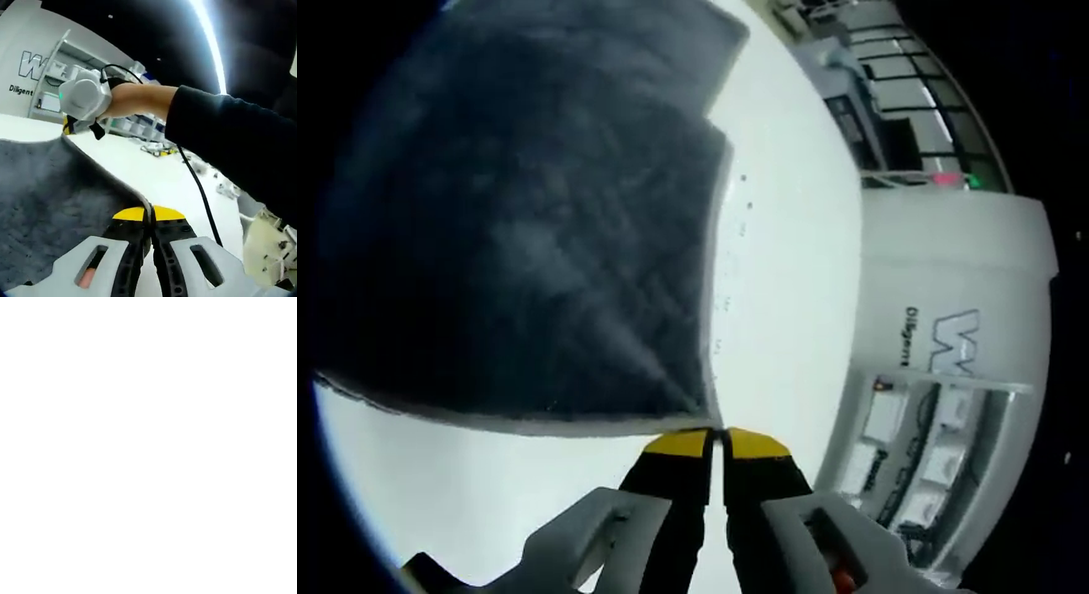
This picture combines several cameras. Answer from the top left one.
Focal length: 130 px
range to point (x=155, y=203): 33.4 cm
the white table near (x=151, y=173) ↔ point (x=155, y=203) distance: 25.1 cm
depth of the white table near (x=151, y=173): 58.2 cm
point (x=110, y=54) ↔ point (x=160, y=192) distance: 320.2 cm
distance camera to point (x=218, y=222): 30.9 cm
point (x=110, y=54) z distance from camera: 240.5 cm
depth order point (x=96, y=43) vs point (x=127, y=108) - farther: point (x=96, y=43)
